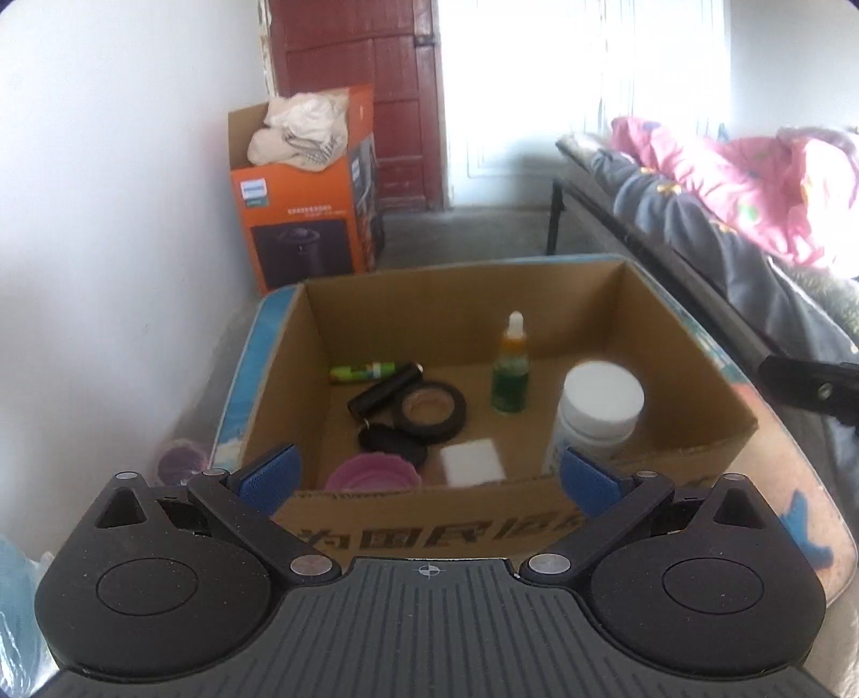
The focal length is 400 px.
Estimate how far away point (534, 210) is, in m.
1.92
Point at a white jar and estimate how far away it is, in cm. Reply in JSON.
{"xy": [601, 403], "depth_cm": 22.6}
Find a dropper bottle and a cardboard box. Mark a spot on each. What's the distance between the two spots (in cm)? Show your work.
Dropper bottle: at (511, 369), depth: about 32.8 cm
Cardboard box: at (305, 224), depth: about 122.4 cm
Gap across the image: about 65.2 cm
Depth gap = 122.4 - 32.8 = 89.6 cm
Distance = sqrt(gap across the image^2 + depth gap^2) = sqrt(65.2^2 + 89.6^2) = 110.8 cm
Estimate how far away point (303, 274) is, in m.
1.35
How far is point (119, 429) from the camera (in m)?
0.71
